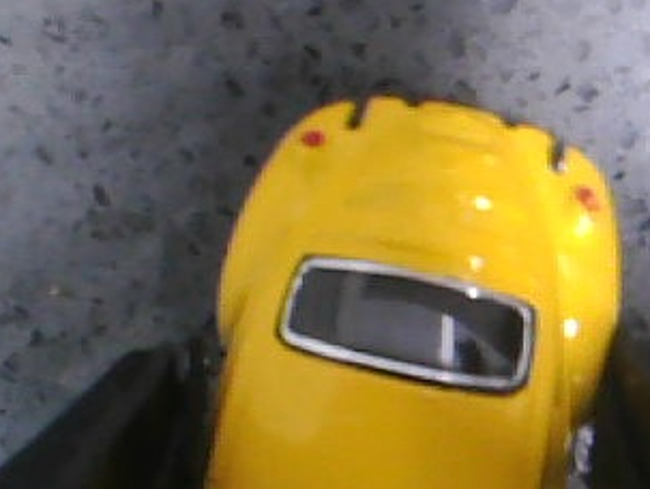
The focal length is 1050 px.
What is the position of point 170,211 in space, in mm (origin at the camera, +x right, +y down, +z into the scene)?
(-21, -5, 144)

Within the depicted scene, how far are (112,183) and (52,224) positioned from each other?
1.1 cm

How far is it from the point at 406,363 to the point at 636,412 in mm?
24

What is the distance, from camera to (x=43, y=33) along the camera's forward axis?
142 millimetres

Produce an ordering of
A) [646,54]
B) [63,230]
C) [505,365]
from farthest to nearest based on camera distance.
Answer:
[63,230], [646,54], [505,365]

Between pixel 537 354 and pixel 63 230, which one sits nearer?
pixel 537 354

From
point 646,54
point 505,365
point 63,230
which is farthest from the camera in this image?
point 63,230

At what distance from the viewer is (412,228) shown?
0.110 m

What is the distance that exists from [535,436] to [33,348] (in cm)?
7.7

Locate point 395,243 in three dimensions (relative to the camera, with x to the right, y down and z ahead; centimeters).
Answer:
(0.7, 0.0, 10.9)

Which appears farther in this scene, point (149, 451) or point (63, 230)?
point (63, 230)

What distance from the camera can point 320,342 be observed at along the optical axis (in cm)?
10.8

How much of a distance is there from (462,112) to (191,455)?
0.159 feet

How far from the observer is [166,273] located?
0.146 metres

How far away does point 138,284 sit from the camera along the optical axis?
0.147 metres

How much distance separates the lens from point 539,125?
0.131 metres

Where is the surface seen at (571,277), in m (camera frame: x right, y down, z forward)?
(0.027, 0.004, 0.112)

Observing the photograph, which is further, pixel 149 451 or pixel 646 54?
pixel 646 54

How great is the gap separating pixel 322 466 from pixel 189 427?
0.019 m

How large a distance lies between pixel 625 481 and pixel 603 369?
1.3 centimetres

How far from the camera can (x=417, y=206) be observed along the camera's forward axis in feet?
0.364

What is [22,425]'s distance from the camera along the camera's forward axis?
0.155 m

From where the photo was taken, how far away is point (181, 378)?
11.7cm
